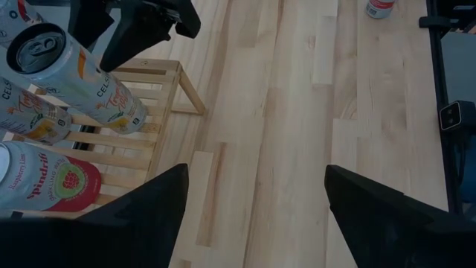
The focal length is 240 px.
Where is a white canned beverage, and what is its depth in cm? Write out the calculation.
Pixel: (33, 119)
Opposite edges: (19, 134), (38, 97)
Apparent size = sqrt((38 - 19)**2 + (134 - 97)**2) = 42 px
Physical size ~ 5.1 cm
Distance from the camera = focal length * physical size / apparent size = 240 * 5.1 / 42 = 29.1 cm
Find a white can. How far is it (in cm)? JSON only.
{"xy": [377, 13], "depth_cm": 54.9}
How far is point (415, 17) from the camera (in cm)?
55.3
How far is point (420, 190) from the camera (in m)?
0.432
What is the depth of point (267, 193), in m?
0.462
